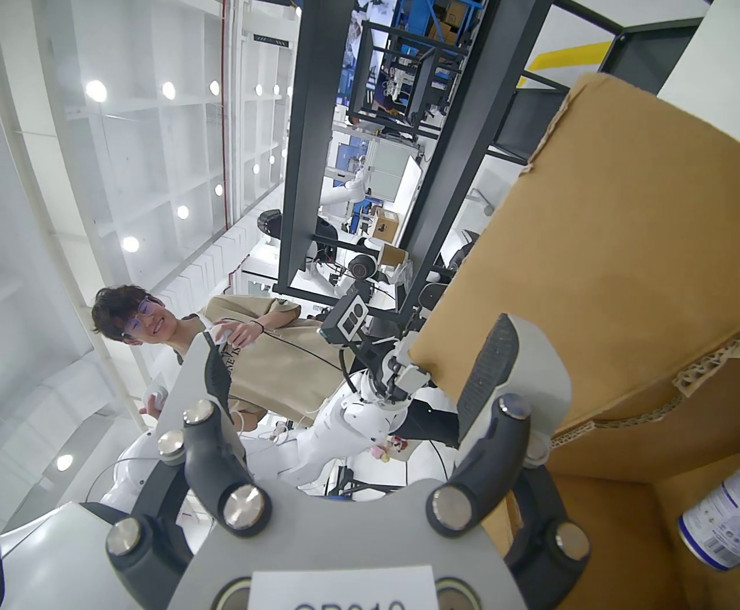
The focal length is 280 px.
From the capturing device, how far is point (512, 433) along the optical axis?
0.066 m

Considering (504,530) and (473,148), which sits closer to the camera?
(504,530)

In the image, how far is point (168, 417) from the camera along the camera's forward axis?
84 millimetres

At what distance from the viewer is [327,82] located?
0.563 metres

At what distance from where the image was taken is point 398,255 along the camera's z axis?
0.799 meters

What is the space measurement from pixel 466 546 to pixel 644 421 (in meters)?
0.173

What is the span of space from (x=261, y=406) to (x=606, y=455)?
0.867m

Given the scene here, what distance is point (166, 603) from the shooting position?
53mm

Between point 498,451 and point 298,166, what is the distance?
1.915 ft

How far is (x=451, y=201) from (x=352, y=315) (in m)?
0.354

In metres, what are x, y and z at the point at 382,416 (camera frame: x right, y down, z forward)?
(0.028, 0.170, 0.417)

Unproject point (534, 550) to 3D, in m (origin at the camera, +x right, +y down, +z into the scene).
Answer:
(0.041, 0.059, 0.062)

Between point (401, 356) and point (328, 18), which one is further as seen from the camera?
point (328, 18)

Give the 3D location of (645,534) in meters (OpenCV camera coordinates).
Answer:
(0.228, 0.185, 0.198)

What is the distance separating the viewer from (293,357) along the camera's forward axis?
87.8cm

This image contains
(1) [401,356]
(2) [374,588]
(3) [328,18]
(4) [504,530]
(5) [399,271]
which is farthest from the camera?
(5) [399,271]

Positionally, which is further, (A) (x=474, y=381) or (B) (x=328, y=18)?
(B) (x=328, y=18)

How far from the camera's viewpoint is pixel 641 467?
0.200m

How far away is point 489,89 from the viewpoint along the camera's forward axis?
1.560 feet

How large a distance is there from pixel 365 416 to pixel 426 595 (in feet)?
1.321

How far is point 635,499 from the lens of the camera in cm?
21.5

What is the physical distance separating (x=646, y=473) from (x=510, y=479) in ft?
0.884

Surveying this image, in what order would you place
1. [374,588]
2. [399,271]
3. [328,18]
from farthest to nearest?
[399,271], [328,18], [374,588]
